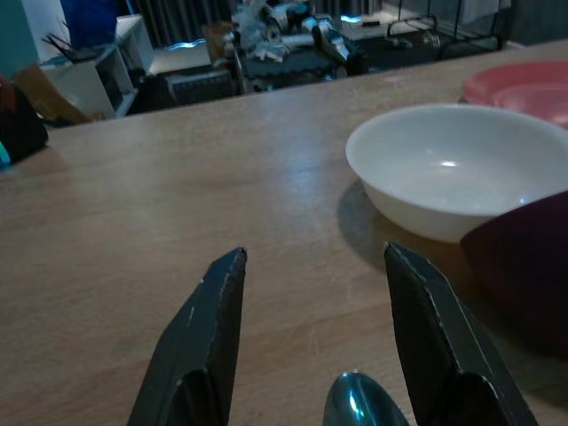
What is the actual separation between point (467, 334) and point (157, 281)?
21.8 cm

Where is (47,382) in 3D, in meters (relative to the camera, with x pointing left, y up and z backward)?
(0.130, -0.092, -0.201)

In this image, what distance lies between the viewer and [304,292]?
0.738 ft

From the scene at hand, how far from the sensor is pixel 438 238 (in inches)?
8.88

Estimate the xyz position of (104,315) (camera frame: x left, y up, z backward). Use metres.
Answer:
(0.116, -0.065, -0.232)

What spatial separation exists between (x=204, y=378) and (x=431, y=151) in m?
0.274

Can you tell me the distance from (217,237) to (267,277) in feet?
0.198

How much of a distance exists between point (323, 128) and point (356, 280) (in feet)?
0.727

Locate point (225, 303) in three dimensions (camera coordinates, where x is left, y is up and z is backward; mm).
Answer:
(14, -20, -82)

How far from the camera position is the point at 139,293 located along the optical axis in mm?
243

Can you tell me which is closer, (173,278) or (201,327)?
(201,327)

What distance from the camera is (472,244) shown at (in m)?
0.186

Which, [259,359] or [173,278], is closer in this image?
[259,359]

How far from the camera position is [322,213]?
28.4 centimetres

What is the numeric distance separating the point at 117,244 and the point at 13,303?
7.4 centimetres

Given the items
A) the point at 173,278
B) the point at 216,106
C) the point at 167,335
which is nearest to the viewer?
the point at 167,335

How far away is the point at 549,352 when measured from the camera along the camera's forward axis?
177mm

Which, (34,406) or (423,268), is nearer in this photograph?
(423,268)

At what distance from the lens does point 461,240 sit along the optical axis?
19.5cm

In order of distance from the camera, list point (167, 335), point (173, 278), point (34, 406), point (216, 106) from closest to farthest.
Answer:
point (167, 335) < point (34, 406) < point (173, 278) < point (216, 106)

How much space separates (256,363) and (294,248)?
0.086 m

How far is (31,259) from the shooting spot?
11.23 inches

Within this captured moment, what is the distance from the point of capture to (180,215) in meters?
0.307
